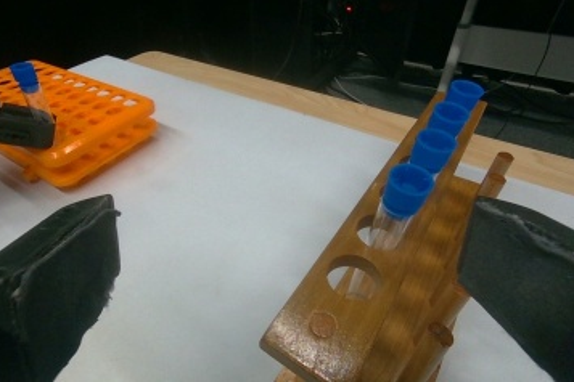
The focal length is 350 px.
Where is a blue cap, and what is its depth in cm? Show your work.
Location: (409, 185)
Edges: (394, 213), (417, 166)
Size in pixels = sqrt((417 - 394)^2 + (213 - 166)^2) = 52 px
Physical size: about 2.0 cm
Distance = focal length * physical size / size in pixels = 350 * 2.0 / 52 = 13.5 cm
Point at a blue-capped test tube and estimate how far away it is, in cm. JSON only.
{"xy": [23, 73], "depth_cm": 26.0}
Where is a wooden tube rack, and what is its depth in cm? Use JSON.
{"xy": [332, 345], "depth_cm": 12.4}
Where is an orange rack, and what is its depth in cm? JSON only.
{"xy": [106, 124], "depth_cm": 32.8}
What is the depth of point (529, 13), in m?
1.413
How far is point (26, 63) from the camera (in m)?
0.266
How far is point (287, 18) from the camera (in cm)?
144.9
